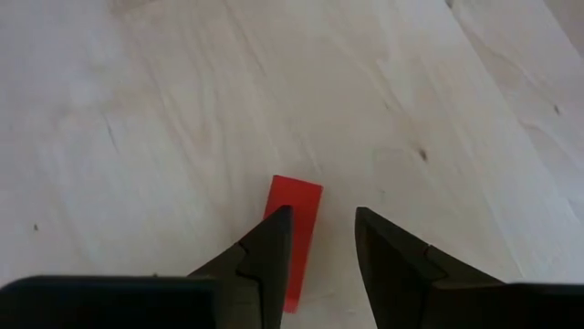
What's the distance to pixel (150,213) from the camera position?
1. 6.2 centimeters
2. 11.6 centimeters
2.
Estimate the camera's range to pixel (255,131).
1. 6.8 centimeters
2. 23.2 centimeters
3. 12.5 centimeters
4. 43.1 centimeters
3.
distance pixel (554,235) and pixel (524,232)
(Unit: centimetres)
1.4 centimeters
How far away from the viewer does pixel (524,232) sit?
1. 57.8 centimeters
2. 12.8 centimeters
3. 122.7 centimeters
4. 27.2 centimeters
2.
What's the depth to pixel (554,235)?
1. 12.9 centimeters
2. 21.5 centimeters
1.
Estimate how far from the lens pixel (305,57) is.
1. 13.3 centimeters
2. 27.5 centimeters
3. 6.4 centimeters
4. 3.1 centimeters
1.
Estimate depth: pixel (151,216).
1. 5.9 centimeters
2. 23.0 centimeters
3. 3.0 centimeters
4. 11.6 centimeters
4.
